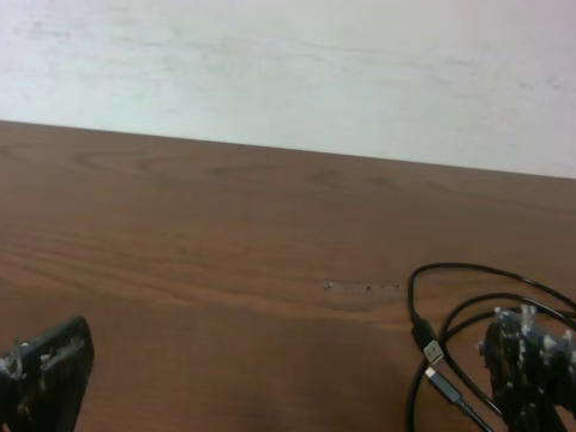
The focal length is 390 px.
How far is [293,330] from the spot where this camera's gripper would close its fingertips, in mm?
223

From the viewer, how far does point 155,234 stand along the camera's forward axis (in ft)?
1.319

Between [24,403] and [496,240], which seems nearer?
[24,403]

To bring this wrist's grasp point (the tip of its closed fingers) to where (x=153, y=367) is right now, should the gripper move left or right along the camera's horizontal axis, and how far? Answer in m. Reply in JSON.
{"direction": "left", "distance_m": 0.094}

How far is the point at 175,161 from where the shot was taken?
1.801ft

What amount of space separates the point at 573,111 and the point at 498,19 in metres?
0.178

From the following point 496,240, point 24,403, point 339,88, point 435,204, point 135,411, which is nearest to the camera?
point 24,403

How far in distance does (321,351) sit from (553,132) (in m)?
0.510

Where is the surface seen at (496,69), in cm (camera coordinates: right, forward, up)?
(28.5, 53.2, 20.1)

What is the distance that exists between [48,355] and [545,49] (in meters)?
0.639

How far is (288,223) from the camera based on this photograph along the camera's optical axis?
0.438 meters

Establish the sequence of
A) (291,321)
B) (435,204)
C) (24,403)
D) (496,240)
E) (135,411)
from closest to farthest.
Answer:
(24,403) → (135,411) → (291,321) → (496,240) → (435,204)

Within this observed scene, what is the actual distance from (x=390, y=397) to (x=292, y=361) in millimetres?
72

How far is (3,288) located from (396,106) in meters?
0.517

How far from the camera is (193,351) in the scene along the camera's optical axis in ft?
0.941

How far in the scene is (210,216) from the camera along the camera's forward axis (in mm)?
438

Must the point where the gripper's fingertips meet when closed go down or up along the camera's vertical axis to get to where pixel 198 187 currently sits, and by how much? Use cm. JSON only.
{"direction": "up", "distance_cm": 7.0}

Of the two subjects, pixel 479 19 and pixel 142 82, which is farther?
pixel 142 82

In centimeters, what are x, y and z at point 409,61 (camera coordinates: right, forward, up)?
(16.7, 53.4, 21.2)

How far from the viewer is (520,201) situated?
1.732 ft

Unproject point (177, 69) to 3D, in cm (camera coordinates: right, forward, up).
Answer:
(-16.1, 55.9, 21.3)

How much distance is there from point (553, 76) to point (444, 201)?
236 millimetres

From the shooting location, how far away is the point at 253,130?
59.9 centimetres

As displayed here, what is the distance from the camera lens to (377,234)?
17.07 inches

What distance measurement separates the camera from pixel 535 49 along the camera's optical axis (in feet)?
1.699

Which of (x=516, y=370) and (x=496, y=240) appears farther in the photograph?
(x=496, y=240)

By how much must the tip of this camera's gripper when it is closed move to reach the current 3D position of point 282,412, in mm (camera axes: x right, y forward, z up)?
(-2, 158, -93)
